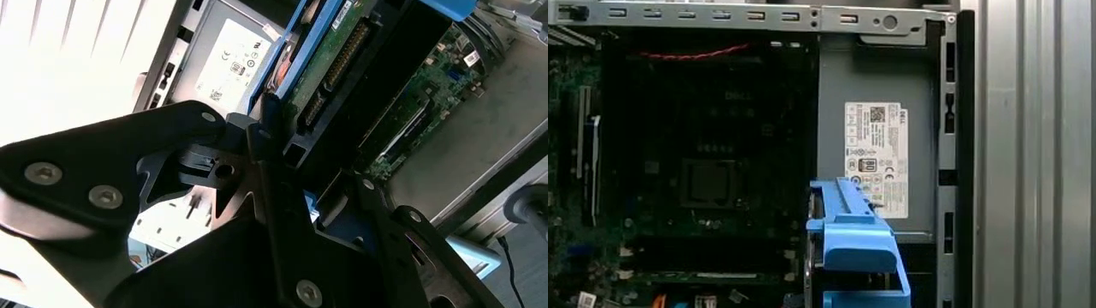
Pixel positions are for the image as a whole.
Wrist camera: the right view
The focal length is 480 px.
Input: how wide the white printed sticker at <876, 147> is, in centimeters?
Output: To grasp the white printed sticker at <876, 147>, the gripper must open about 4.1 cm.
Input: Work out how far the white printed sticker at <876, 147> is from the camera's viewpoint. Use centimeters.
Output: Relative to the camera, the white printed sticker at <876, 147> sits at a depth of 32.1 cm.
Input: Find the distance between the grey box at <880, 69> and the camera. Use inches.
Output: Looking through the camera, the grey box at <880, 69> is about 12.7 in away.
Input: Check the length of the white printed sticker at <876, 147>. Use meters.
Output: Based on the photo, the length of the white printed sticker at <876, 147> is estimated at 0.066 m.
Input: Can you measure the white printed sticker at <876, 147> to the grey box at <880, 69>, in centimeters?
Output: The distance from the white printed sticker at <876, 147> to the grey box at <880, 69> is 5.2 cm.
